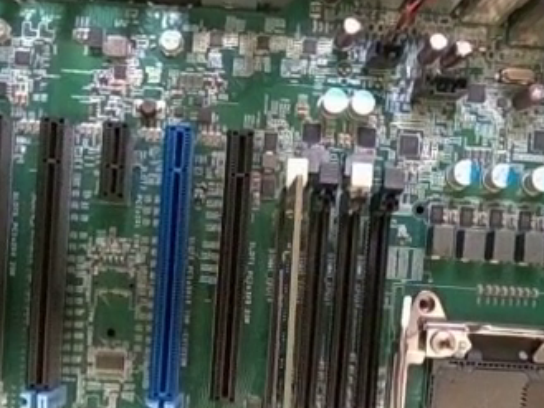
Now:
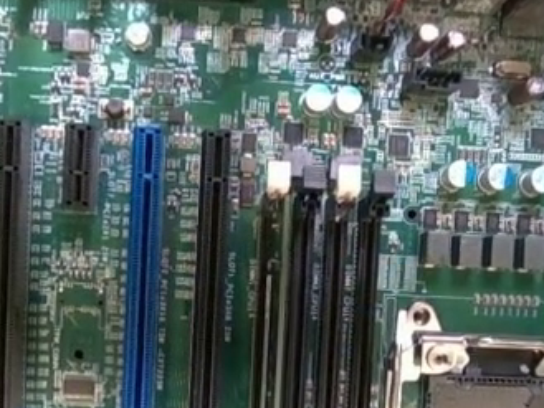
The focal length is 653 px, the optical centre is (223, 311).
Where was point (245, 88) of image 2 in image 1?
[268, 91]
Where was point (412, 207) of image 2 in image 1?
[420, 203]
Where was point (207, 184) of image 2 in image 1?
[231, 178]
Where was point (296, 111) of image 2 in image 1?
[314, 113]
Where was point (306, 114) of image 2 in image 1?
[324, 116]
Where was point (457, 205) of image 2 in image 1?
[462, 202]
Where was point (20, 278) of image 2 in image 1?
[59, 262]
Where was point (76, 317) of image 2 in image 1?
[109, 298]
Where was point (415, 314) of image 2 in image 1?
[421, 302]
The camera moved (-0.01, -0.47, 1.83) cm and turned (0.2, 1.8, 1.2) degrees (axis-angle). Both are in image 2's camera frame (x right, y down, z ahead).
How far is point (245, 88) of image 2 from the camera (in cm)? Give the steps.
Same point in image 1: (268, 91)
Lens distortion: small
Corrected for the turn = (268, 91) rotated by (-0.2, -1.8, -1.2) degrees = (243, 93)
Disparity in y = 93 − 88 = 5 px, too small to triangulate
Depth ≈ 20.1 cm
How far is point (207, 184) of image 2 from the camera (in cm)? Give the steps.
Same point in image 1: (231, 178)
Lens distortion: small
Corrected for the turn = (231, 178) rotated by (-0.2, -1.8, -1.2) degrees = (208, 180)
Disparity in y = 180 − 184 = -4 px, too small to triangulate
Depth ≈ 19.7 cm
